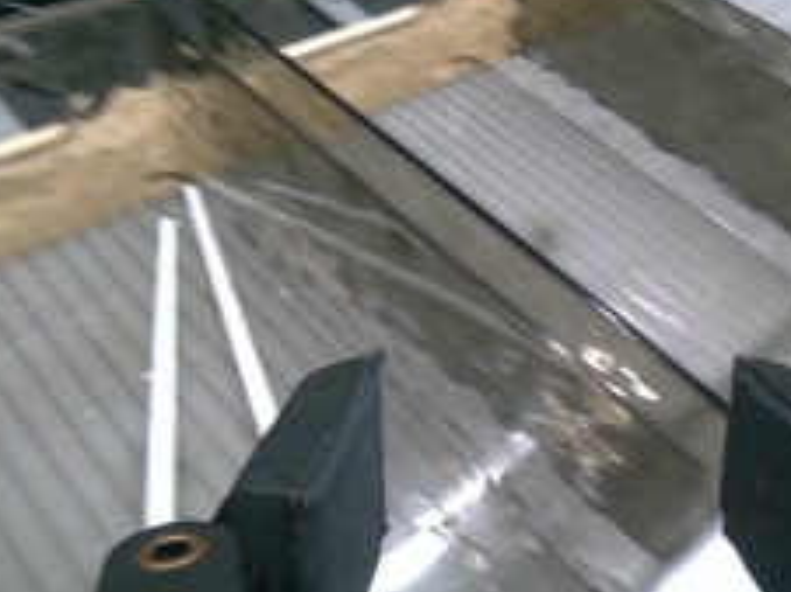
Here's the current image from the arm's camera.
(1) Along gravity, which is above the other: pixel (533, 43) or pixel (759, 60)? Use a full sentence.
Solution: Of pixel (533, 43) and pixel (759, 60), pixel (759, 60) is higher.
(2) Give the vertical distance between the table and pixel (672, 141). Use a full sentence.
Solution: Measured up from the table, pixel (672, 141) is at 0.018m.
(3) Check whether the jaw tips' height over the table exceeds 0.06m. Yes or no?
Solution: Yes
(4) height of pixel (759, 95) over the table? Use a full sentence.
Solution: Measured up from the table, pixel (759, 95) is at 0.058m.
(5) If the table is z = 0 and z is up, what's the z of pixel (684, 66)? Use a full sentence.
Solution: Pixel (684, 66) is 0.054m above the table.
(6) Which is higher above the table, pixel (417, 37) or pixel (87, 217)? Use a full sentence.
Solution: Of pixel (417, 37) and pixel (87, 217), pixel (417, 37) is higher.
